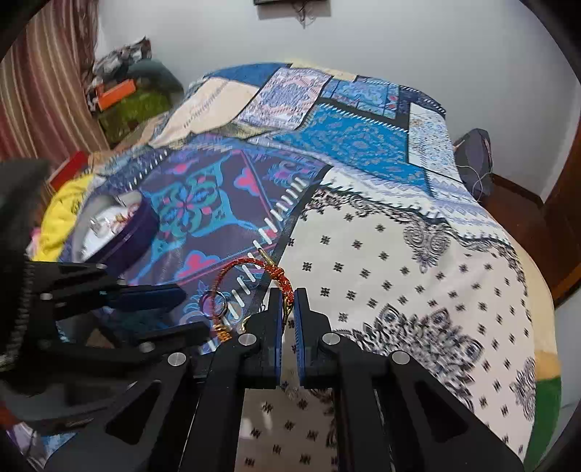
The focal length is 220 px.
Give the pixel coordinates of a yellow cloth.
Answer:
(62,211)

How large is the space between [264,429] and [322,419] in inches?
1.39

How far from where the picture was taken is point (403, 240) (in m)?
0.155

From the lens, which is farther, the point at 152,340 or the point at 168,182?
the point at 168,182

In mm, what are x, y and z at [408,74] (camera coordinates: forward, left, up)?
(816, -673, 891)

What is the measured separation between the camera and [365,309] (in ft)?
0.457

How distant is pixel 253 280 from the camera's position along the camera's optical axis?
0.512 feet

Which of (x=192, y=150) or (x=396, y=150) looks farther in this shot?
(x=396, y=150)

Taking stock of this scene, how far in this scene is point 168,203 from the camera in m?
0.201

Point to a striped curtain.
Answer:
[47,91]

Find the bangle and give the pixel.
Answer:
(251,267)

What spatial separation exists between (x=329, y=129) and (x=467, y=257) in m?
0.372

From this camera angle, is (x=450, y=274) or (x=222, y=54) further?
(x=222, y=54)

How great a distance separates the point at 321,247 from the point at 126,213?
0.179 m

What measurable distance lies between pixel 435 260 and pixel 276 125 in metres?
0.399

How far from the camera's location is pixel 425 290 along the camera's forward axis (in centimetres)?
13.5

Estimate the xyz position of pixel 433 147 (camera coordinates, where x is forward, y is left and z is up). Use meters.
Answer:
(0.369, -0.321, 0.199)

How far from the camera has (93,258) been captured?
0.449 feet

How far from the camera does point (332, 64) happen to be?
936mm

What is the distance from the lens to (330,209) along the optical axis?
0.559 ft
